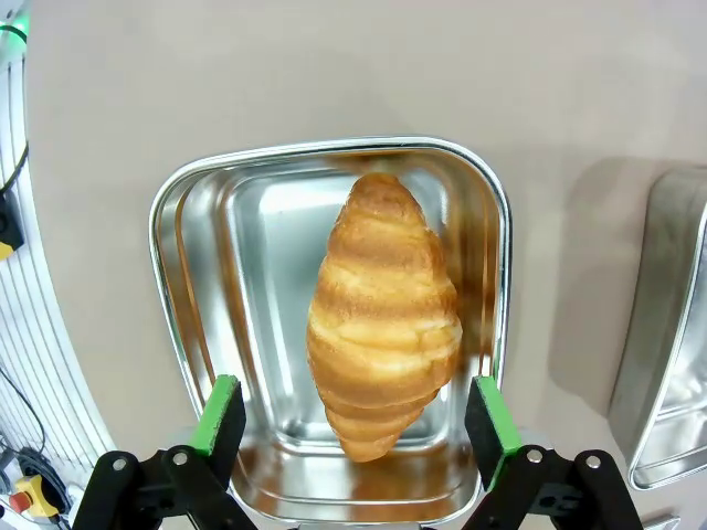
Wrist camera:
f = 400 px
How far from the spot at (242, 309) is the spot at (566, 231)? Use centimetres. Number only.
16.5
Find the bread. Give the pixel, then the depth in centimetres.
(380, 309), 15.1 centimeters
